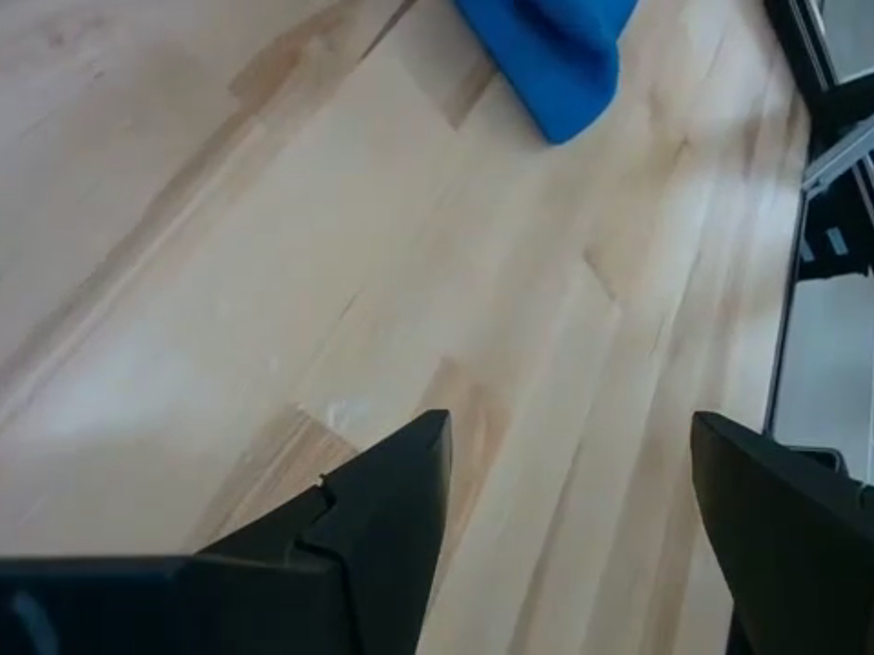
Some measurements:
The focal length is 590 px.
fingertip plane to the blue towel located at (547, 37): 19.0 cm
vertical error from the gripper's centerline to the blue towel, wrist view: up by 9.0 cm
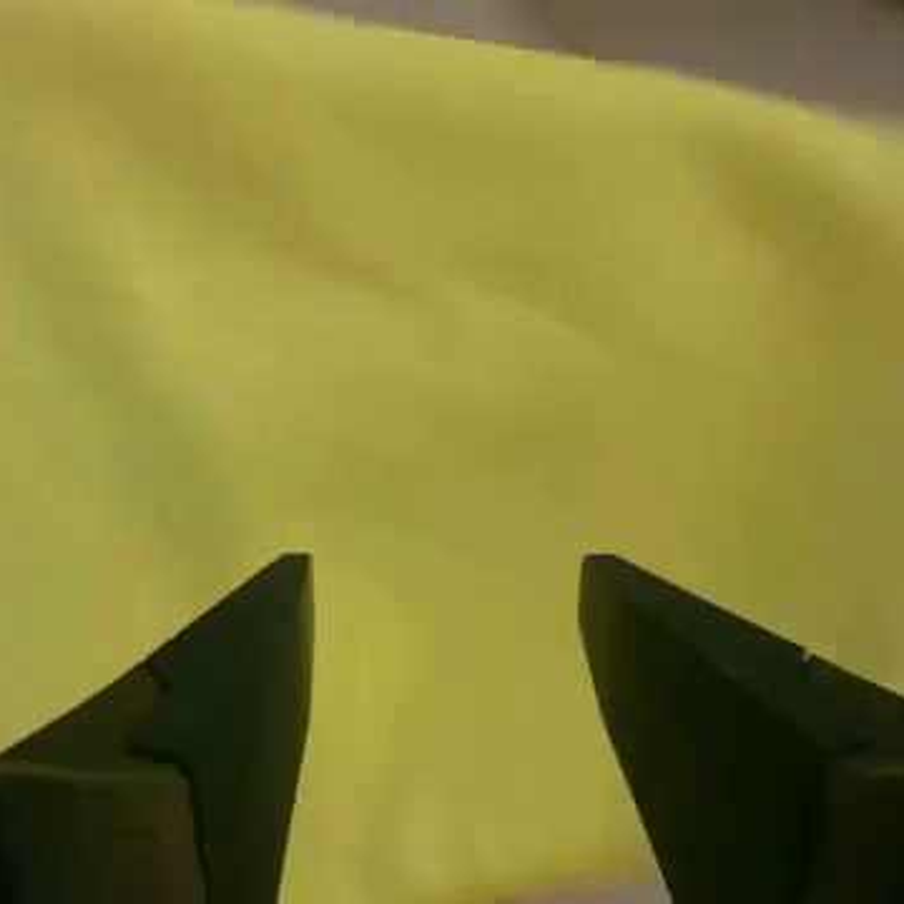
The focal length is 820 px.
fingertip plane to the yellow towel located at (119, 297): 11.4 cm
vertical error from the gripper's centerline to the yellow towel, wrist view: up by 2.0 cm
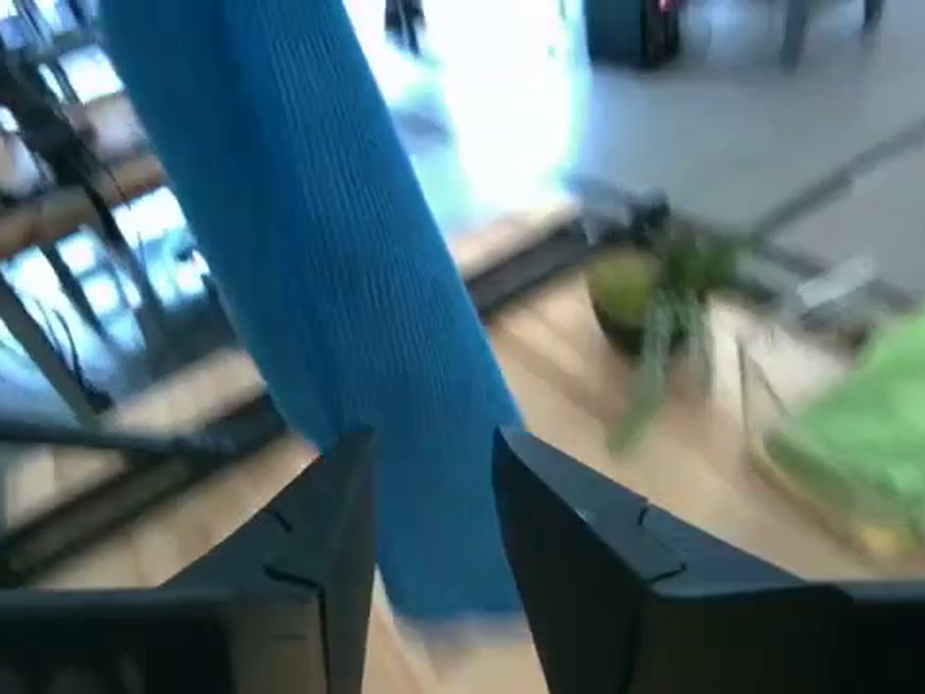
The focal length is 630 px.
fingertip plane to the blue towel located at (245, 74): 3.3 cm
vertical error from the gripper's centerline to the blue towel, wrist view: up by 6.2 cm
